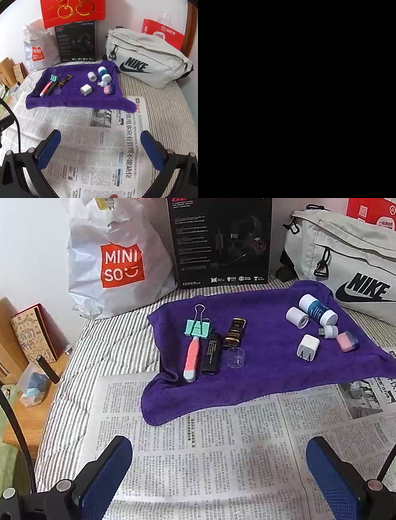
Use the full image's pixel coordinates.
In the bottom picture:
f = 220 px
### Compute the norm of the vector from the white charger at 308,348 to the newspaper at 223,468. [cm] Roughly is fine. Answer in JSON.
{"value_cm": 21}

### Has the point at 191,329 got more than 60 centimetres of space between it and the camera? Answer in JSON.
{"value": false}

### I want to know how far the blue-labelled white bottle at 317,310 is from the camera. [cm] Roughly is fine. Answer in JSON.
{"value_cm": 35}

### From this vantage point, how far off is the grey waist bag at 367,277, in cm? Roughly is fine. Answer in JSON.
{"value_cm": 33}

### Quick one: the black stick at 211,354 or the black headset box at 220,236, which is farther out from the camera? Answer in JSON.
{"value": "black headset box"}

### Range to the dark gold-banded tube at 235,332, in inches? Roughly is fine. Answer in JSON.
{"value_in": 14}

